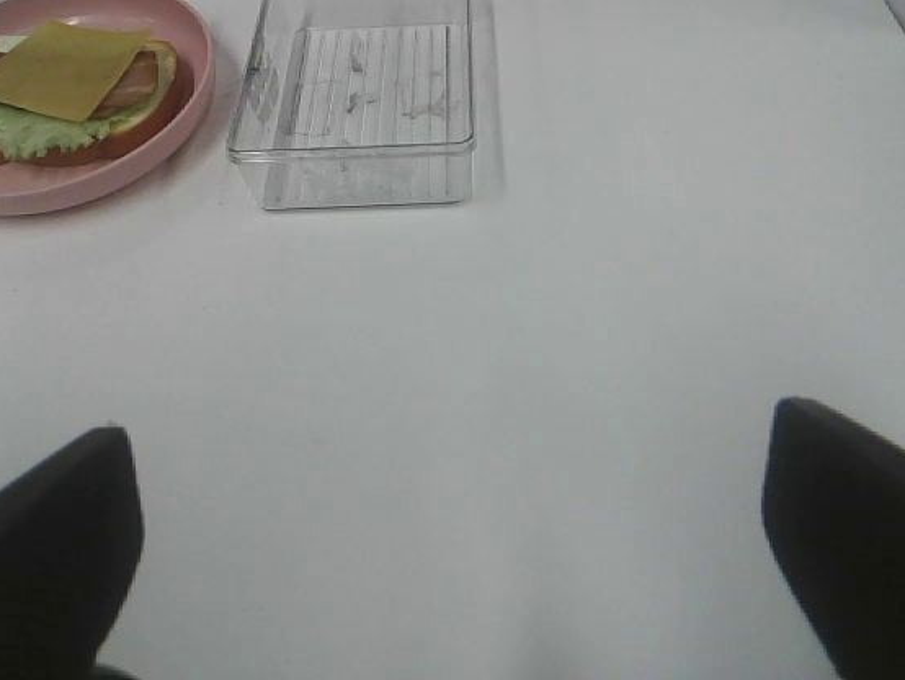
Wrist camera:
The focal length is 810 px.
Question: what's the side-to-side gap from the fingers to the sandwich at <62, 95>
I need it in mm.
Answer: left 207 millimetres

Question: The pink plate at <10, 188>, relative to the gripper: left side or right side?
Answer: left

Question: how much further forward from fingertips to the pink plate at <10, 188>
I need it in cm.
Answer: approx. 36.1 centimetres

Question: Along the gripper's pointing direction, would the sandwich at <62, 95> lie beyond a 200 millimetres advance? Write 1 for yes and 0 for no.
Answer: 1

